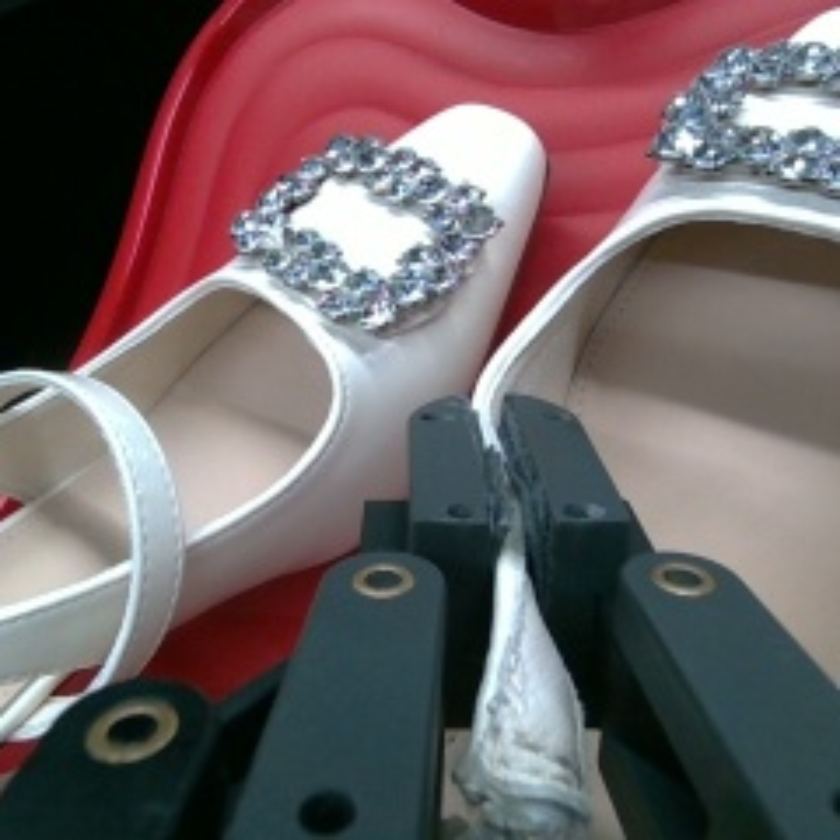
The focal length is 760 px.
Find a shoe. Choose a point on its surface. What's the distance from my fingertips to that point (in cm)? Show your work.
Where the fingertips would meet: at (485, 463), depth ≈ 11.2 cm
Shoe: at (250, 400), depth ≈ 18.0 cm
Ahead = object depth - fingertip depth = 18.0 - 11.2 = 6.8 cm
Right of the fingertips ≈ -5.0 cm
Down from the fingertips ≈ -1.1 cm
Total distance = √(ahead² + right² + down²) = √(6.8² + (-5.0)² + (-1.1)²) = 8.5 cm
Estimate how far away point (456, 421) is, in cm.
11.0
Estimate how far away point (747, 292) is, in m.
0.152
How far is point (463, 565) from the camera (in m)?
0.082
